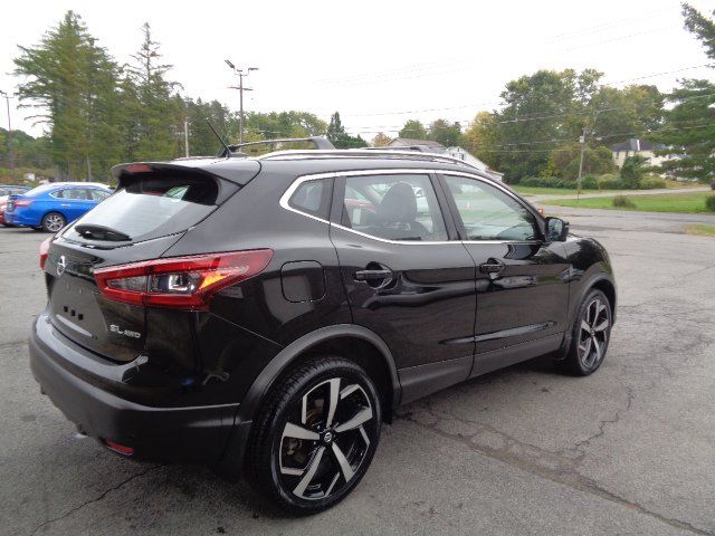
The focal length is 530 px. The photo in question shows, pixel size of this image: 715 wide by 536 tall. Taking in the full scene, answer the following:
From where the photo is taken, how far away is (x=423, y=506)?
104 inches

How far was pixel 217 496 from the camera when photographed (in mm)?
2699

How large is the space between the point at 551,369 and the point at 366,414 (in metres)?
2.57

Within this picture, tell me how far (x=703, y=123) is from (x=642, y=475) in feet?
123

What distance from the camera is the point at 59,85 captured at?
42438 mm

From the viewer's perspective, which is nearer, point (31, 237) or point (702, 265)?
point (702, 265)

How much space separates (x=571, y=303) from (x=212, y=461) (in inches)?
120

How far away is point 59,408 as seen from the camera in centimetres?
254

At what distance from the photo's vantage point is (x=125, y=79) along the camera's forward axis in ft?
157

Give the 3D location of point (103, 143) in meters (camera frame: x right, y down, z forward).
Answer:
(-20.96, -10.27, 43.41)

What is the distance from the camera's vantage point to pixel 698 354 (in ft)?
16.9

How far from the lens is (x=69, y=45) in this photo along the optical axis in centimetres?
4312

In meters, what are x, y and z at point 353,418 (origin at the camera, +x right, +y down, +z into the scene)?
(-0.02, 0.76, 2.67)

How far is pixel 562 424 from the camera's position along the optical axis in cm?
359

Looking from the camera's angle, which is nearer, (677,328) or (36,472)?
(36,472)

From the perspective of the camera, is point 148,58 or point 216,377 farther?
point 148,58

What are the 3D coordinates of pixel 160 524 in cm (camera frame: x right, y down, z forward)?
(-92, 120, 246)

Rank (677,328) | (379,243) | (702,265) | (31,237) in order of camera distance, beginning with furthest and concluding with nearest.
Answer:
1. (31,237)
2. (702,265)
3. (677,328)
4. (379,243)

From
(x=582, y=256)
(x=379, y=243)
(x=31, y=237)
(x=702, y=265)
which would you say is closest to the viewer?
(x=379, y=243)

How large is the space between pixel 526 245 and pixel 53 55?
49678 mm

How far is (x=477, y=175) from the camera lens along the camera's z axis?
11.9 feet

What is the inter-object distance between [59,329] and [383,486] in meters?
1.88

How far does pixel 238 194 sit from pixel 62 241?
107 cm
